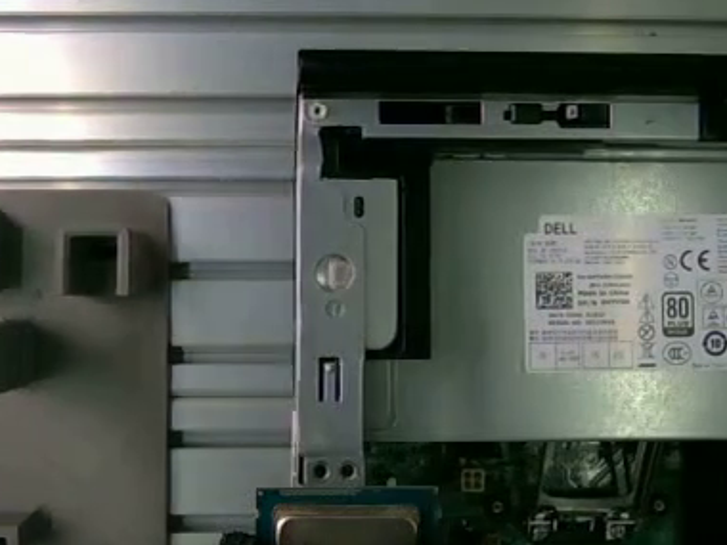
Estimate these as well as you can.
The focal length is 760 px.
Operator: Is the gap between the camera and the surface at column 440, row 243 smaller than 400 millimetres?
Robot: yes
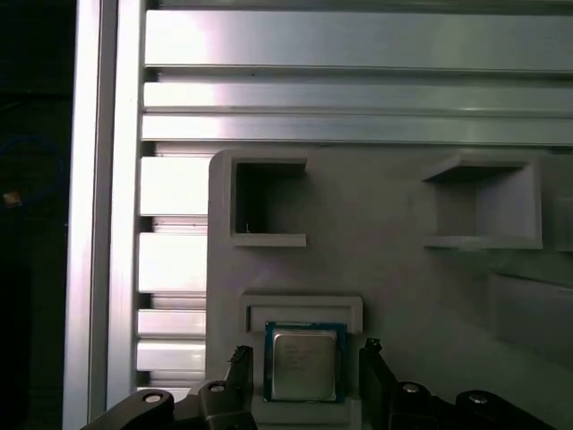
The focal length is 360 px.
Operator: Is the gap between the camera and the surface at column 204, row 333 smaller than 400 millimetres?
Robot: yes
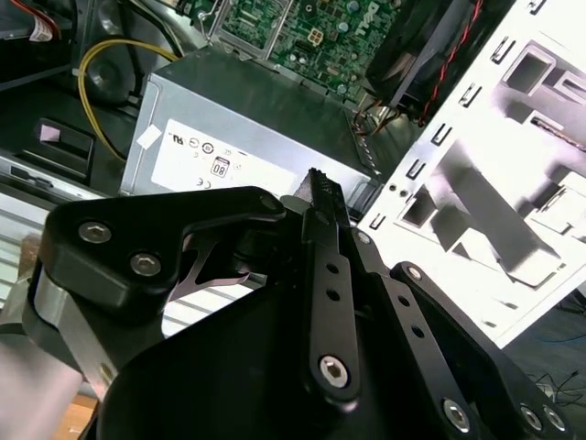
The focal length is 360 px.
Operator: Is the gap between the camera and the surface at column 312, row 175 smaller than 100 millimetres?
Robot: no
